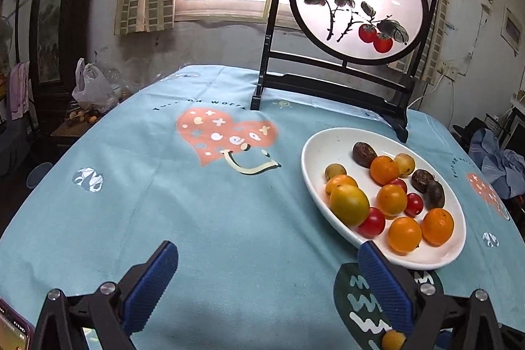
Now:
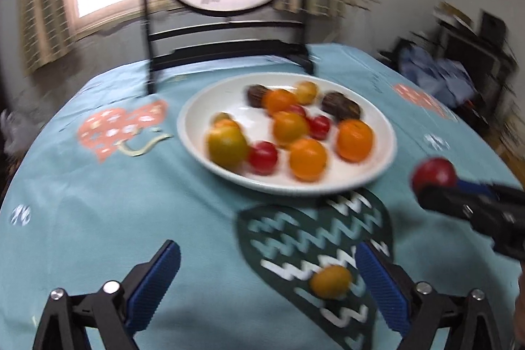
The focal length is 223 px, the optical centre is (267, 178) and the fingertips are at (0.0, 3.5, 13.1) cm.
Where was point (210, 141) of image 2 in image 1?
[336, 195]
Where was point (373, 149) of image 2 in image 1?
[450, 238]
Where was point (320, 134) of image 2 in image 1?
[414, 213]
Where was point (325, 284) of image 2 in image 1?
[391, 341]
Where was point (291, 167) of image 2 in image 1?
[388, 236]
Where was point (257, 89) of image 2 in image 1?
[366, 149]
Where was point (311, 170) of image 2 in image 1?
[406, 246]
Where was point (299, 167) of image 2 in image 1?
[397, 240]
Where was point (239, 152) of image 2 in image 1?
[362, 215]
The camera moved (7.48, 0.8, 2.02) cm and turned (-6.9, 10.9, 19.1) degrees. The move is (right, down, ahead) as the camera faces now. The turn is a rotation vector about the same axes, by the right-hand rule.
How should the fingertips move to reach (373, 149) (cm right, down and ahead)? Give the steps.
Same point in image 1: (450, 238)
Lens distortion: too large to triangulate
Depth by eye: about 22.0 cm
Right of the camera: about 11.5 cm
Down from the camera: about -3.1 cm
Offset = (right, down, depth) - fingertips = (11.5, -3.1, 22.0) - (0.0, 3.5, 13.1) = (11.5, -6.6, 8.9) cm
Would the fingertips close on that exact spot? no
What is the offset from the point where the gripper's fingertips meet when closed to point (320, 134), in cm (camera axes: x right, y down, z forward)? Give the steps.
Same point in image 1: (414, 213)
Lens distortion: too large to triangulate
Depth by eye: about 24.7 cm
Right of the camera: about 6.1 cm
Down from the camera: about -5.0 cm
Offset = (right, down, depth) - fingertips = (6.1, -5.0, 24.7) - (0.0, 3.5, 13.1) = (6.1, -8.5, 11.6) cm
Would the fingertips close on that exact spot? no
